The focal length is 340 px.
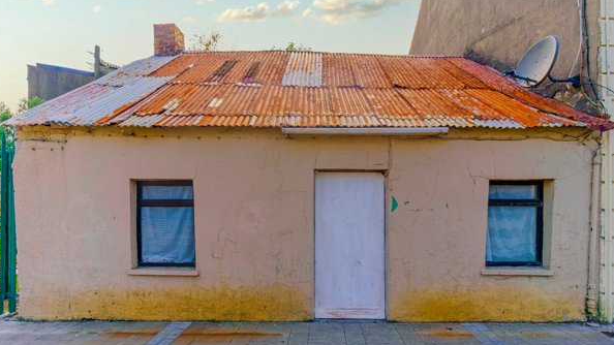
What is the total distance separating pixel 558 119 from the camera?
5.04 meters

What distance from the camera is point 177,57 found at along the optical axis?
8618 mm

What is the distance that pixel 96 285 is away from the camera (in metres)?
5.33

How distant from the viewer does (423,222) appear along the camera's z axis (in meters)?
5.33

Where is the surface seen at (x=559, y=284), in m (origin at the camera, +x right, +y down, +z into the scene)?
(3.92, 1.74, 5.30)

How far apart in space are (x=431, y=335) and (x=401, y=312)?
1.77 feet

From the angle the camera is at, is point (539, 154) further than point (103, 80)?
No

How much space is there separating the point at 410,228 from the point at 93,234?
4982mm

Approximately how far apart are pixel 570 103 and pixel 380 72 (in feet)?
11.5

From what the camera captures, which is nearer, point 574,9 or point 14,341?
point 14,341

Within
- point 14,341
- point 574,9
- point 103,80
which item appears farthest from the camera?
point 103,80

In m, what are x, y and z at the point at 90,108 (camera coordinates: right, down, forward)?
(-3.48, -1.02, 5.45)

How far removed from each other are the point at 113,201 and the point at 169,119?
5.28 ft

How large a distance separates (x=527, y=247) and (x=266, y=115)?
4.70 m

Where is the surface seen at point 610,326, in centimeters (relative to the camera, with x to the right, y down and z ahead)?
(454, 231, 511)

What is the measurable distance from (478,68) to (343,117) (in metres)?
4.63

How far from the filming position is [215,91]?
247 inches

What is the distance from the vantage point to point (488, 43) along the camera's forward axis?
8246 mm

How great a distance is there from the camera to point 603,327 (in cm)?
509

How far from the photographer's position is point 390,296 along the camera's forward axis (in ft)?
17.5

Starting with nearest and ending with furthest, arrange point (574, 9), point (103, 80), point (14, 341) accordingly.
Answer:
point (14, 341) → point (574, 9) → point (103, 80)

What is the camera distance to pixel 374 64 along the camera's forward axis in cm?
824

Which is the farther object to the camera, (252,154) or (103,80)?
(103,80)
